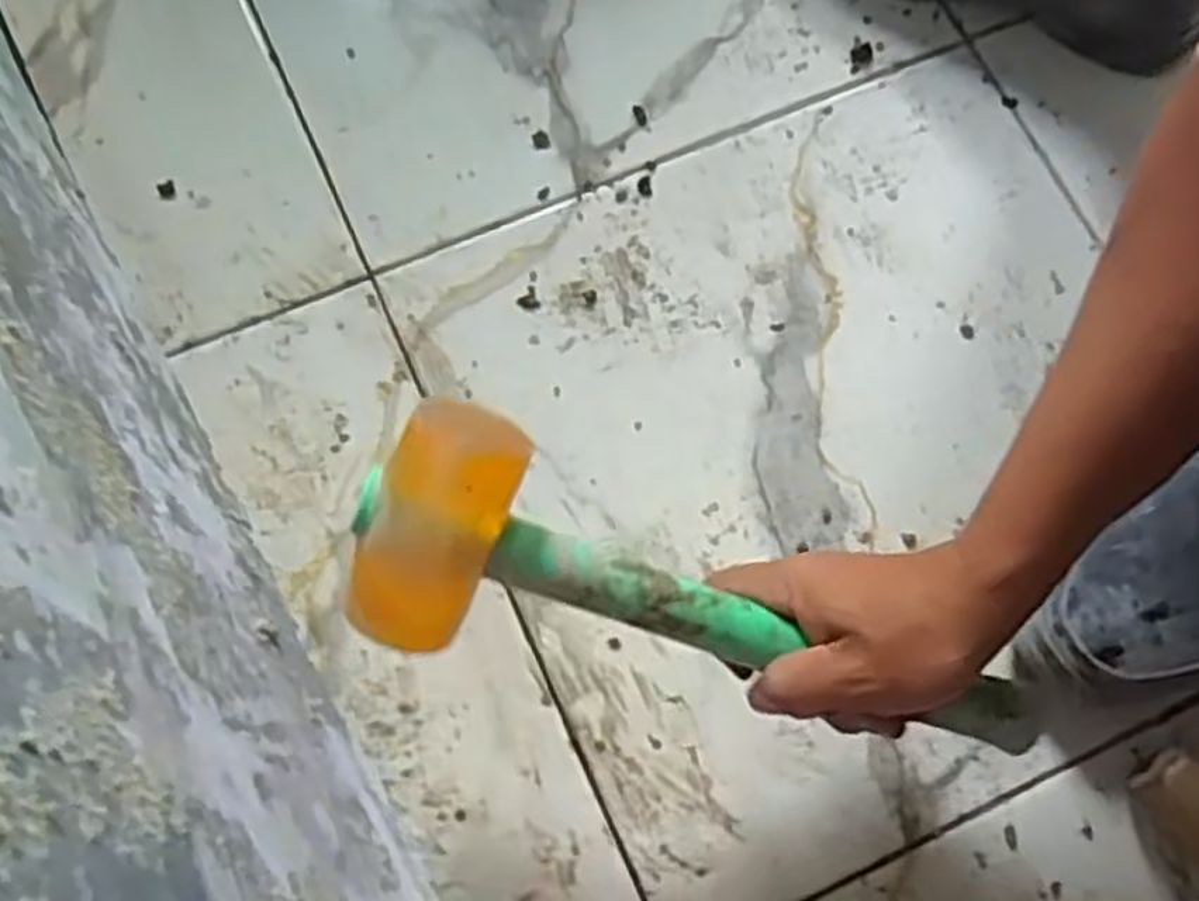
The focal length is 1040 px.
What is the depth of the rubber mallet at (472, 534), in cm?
43.2
